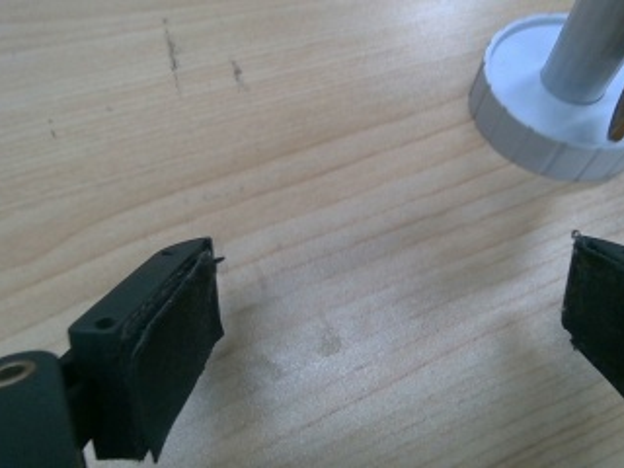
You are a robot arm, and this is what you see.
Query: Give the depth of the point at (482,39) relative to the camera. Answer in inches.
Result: I'd say 6.1 inches.
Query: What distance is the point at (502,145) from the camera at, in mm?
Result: Roughly 129 millimetres from the viewpoint.
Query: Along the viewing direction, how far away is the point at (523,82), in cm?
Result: That's 12.8 centimetres.
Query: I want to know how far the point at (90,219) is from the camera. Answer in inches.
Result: Roughly 5.1 inches from the viewpoint.
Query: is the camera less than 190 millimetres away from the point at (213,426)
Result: Yes.
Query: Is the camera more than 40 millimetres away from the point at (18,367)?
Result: Yes.
